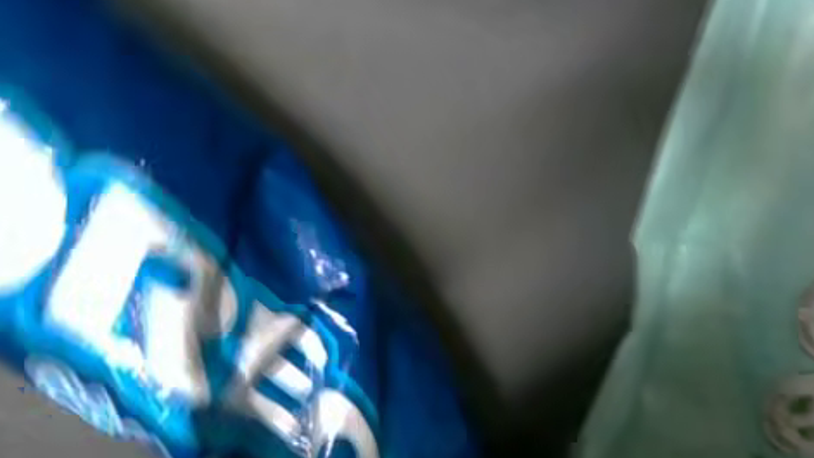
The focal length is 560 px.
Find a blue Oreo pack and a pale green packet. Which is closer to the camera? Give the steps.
Blue Oreo pack: at (50, 187), depth ≈ 6.9 cm
Pale green packet: at (754, 401), depth ≈ 9.6 cm
Depths: 6.9 < 9.6
Closer to the camera: blue Oreo pack
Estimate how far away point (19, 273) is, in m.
0.070
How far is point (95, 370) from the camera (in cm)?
7.2
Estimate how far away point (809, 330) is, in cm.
9.2
